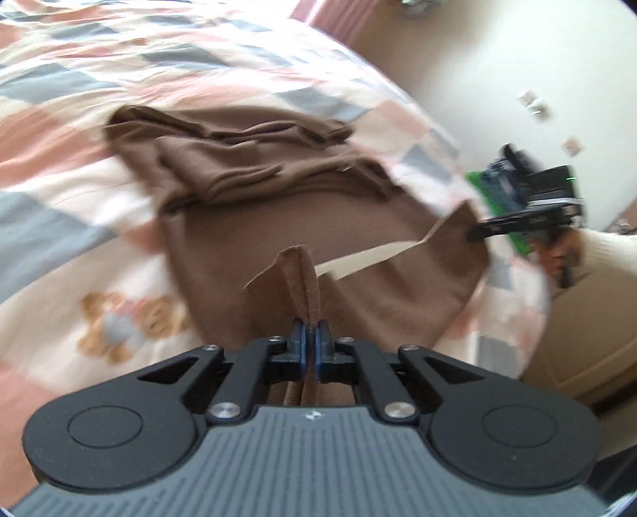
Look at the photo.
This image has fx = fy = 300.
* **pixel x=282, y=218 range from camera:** 26.5 centimeters
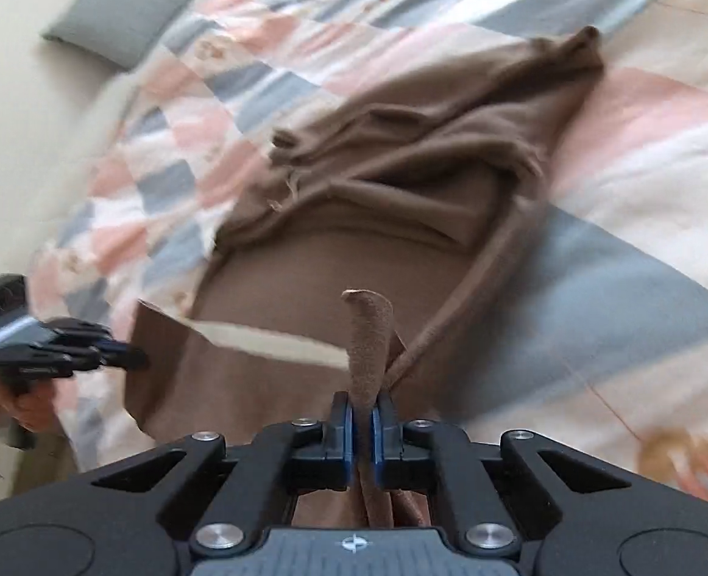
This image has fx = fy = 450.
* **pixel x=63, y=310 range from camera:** 75.7 centimeters
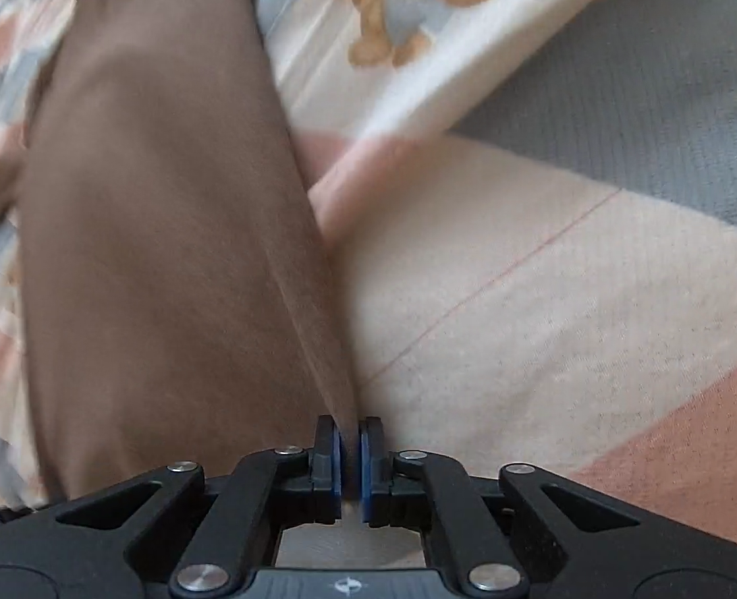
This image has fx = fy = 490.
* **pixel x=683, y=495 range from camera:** 11.6 centimeters
